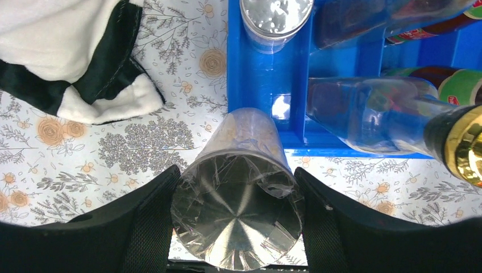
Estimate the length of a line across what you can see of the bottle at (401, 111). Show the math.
Actual size: about 5.0 cm
Opposite edges: (389, 154), (411, 78)
Size in the image = sqrt((411 - 389)^2 + (154 - 78)^2) = 79 px
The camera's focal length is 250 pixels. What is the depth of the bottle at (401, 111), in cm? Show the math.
Depth = focal length * actual size / size in the image = 250 * 5.0 / 79 = 15.8 cm
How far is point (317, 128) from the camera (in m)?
0.35
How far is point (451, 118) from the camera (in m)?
0.10
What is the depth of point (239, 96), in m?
0.28
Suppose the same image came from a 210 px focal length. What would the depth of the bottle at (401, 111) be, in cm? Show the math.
Depth = focal length * actual size / size in the image = 210 * 5.0 / 79 = 13.3 cm
